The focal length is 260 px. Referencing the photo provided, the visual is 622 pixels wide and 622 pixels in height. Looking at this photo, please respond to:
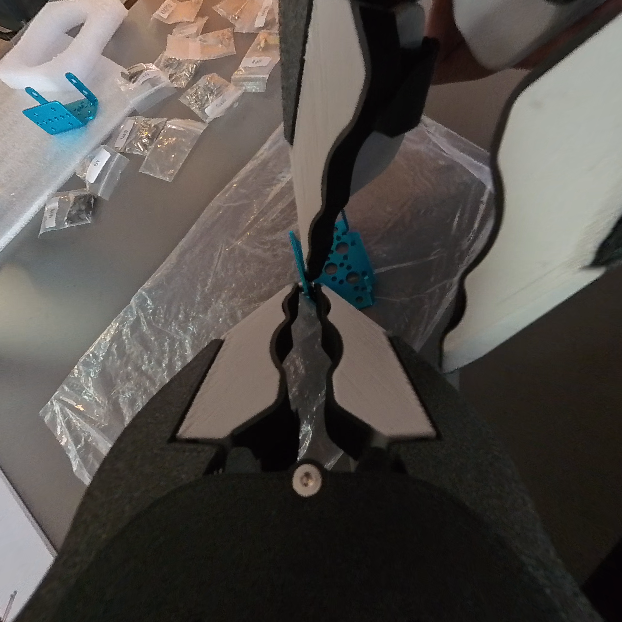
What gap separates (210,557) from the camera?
0.137 feet

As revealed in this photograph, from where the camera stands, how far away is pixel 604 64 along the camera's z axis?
0.043 metres

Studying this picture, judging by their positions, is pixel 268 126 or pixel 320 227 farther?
pixel 268 126

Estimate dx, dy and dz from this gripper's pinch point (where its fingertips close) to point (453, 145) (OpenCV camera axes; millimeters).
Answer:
(88, -88, 9)

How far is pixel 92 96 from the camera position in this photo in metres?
0.256

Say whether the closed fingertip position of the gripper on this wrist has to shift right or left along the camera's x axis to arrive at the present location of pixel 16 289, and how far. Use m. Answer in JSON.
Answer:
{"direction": "left", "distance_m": 0.252}

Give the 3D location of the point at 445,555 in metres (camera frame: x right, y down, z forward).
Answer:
(0.022, 0.040, 0.042)

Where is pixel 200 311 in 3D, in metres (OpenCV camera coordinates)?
(-0.074, 0.000, 0.175)

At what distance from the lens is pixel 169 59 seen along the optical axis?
25.4 cm

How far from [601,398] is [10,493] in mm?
340

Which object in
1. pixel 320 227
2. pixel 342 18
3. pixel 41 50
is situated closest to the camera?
pixel 342 18

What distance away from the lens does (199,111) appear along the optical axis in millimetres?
225

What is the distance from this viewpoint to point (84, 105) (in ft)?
0.858

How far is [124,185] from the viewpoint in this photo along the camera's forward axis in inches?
8.85

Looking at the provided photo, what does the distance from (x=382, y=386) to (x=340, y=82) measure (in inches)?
3.48

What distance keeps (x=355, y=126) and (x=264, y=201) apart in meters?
0.118

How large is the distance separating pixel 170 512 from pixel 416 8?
0.448 feet

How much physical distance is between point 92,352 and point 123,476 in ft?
0.575

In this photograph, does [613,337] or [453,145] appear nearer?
[613,337]

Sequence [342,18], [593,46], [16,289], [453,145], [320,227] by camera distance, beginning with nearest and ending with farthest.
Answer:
[593,46] < [342,18] < [320,227] < [453,145] < [16,289]

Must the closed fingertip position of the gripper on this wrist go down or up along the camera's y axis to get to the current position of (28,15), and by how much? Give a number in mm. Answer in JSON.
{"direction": "up", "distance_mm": 1307}

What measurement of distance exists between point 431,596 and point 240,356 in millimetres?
68

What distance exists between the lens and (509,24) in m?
0.063

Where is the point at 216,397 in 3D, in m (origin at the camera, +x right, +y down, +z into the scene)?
(-0.026, 0.024, 0.072)

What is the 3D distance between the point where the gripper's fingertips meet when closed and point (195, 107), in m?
0.205

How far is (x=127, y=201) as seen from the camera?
21.9cm
